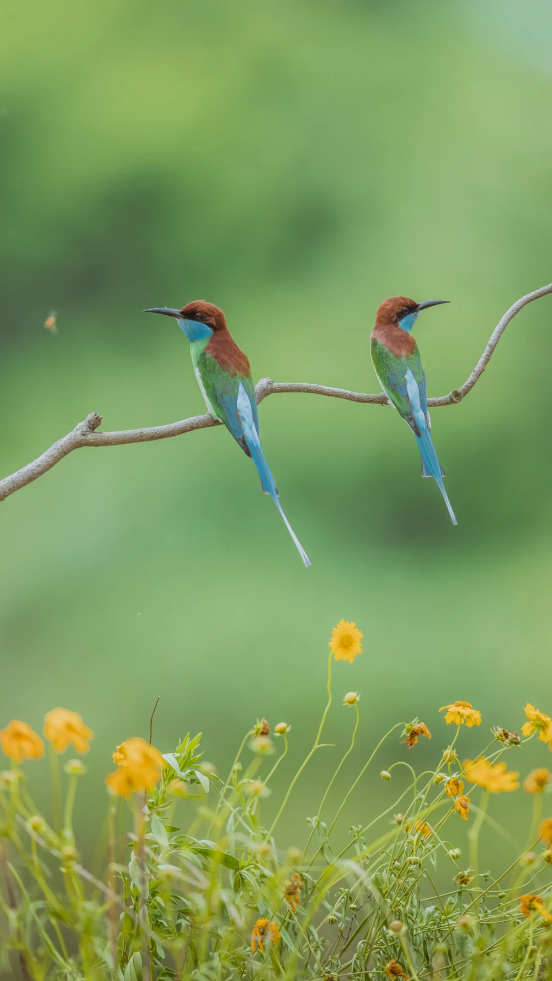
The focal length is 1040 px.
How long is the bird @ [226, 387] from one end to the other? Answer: 25.5cm.
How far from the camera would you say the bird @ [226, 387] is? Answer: 91.3cm.
